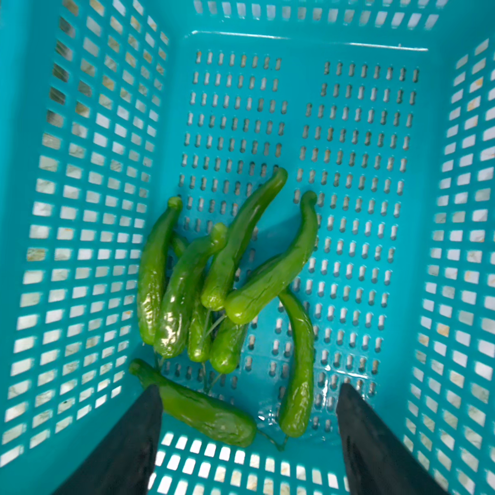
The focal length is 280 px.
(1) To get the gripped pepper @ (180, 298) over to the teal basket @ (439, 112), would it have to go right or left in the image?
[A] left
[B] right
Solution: [B]
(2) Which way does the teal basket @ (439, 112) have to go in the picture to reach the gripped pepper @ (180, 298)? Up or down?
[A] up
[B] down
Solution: [B]
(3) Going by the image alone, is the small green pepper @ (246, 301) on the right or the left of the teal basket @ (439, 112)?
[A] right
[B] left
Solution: [B]
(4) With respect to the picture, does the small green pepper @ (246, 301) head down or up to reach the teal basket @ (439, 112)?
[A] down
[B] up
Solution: [B]
